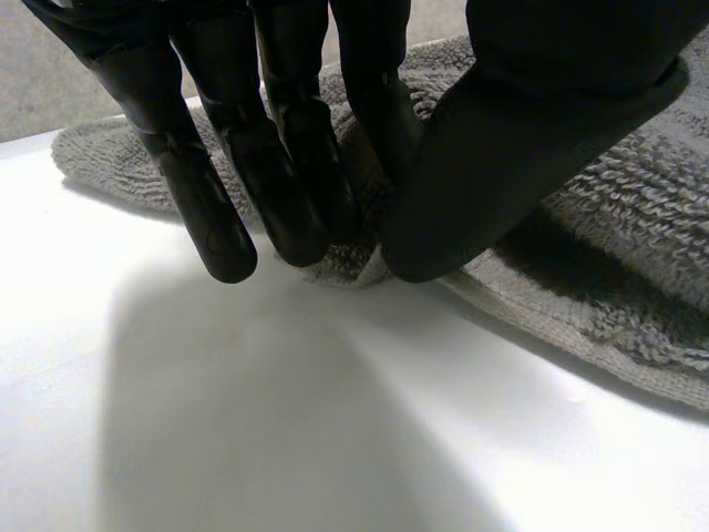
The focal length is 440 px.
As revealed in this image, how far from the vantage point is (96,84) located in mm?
540

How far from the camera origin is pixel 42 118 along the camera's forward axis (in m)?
0.528

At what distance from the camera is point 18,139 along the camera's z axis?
20.65 inches

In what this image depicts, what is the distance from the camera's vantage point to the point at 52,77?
517 mm

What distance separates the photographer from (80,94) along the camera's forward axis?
0.536 meters
